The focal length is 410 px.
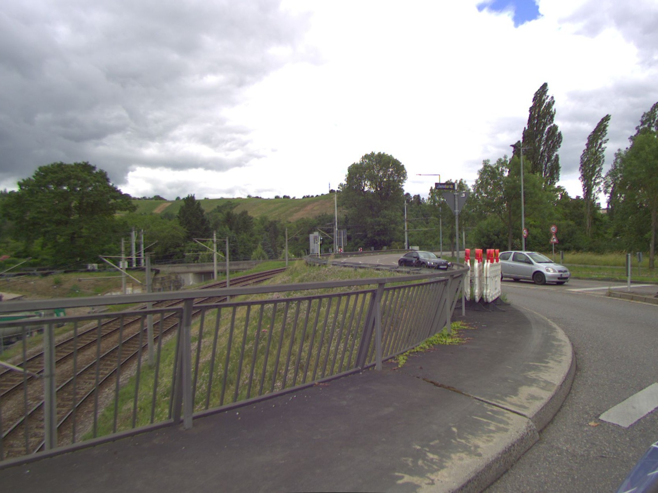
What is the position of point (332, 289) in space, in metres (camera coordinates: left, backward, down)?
(-0.18, -16.80, 1.70)

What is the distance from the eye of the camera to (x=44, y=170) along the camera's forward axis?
74.5 metres

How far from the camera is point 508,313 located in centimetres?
816

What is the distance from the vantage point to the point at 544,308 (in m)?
9.98

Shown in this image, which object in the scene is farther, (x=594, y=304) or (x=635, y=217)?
(x=635, y=217)

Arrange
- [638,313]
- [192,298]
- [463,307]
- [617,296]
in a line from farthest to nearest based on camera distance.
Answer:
1. [192,298]
2. [617,296]
3. [638,313]
4. [463,307]

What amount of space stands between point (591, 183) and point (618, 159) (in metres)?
27.9

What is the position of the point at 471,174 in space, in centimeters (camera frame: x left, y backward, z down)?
(-1339, -3783, -649)

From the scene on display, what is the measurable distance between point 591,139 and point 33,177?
3446 inches

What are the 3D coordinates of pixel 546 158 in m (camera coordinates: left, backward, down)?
(-39.79, -73.77, -15.47)

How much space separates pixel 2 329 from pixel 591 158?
210 feet

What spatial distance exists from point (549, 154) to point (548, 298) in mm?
70749

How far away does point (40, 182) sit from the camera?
7288 cm

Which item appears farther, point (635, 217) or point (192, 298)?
point (635, 217)

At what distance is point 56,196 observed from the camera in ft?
227

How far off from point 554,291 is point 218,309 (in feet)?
86.7

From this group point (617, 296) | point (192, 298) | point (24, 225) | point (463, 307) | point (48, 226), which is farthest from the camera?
point (24, 225)

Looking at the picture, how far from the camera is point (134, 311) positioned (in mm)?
35175

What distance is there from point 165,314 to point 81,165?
57875 mm

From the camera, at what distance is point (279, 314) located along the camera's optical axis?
699 inches

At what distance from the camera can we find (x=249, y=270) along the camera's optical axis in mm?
59246

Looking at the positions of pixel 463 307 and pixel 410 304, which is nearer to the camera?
pixel 463 307

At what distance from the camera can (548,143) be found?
7370 centimetres
